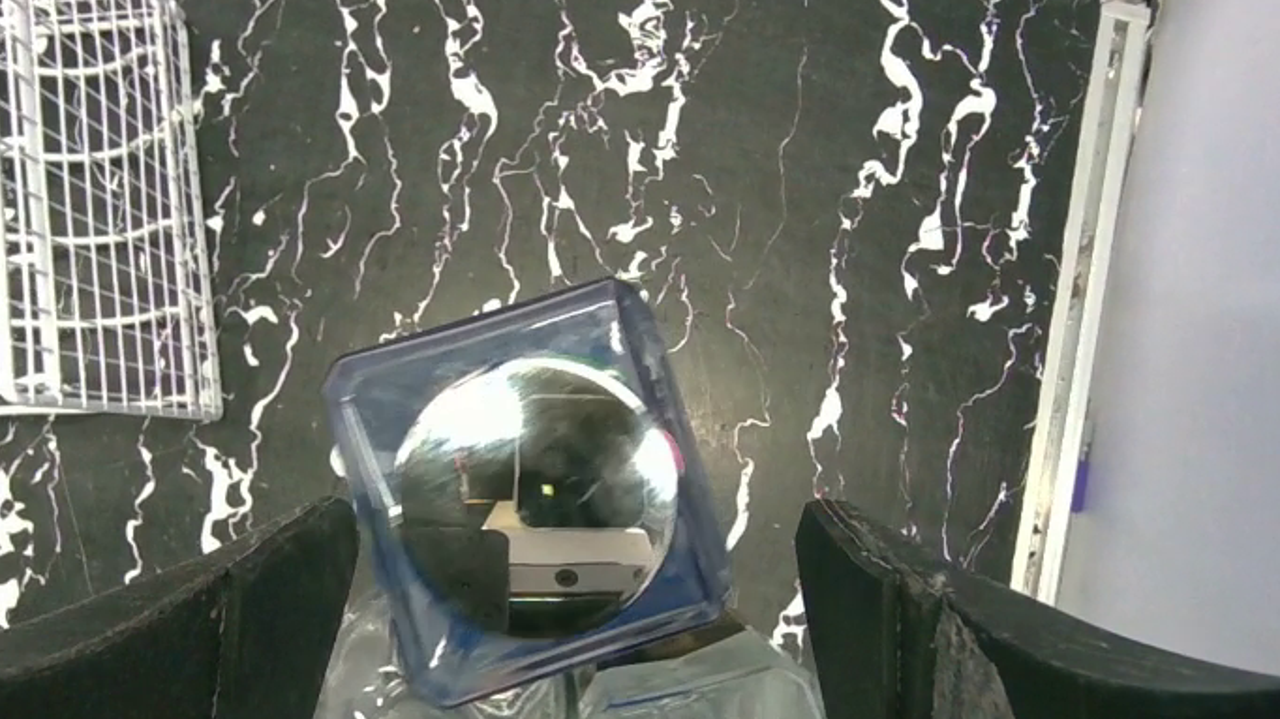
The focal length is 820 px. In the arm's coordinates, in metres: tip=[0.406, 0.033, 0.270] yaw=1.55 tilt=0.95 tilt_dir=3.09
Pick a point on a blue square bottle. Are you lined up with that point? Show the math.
Blue square bottle: at (517, 445)
Where the gripper would land, going straight down: (577, 513)
Error right in the picture ≈ -0.009 m
Error up in the picture ≈ 0.012 m
Picture right, in the arm's axes = (cos(yaw), sin(yaw)) = (cos(1.55), sin(1.55)) = (0.021, 1.000)
Picture up, in the arm's axes = (-sin(yaw), cos(yaw)) = (-1.000, 0.021)
Move = error right × picture right + error up × picture up = -0.009 × (0.021, 1.000) + 0.012 × (-1.000, 0.021) = (-0.012, -0.009) m
Goal = tip + move = (0.406, 0.033) + (-0.012, -0.009) = (0.394, 0.024) m
Distance to move = √((-0.012)² + (-0.009)²) = 0.015 m
Lined up (within 0.02 m)? 0.015 < 0.02, so yes
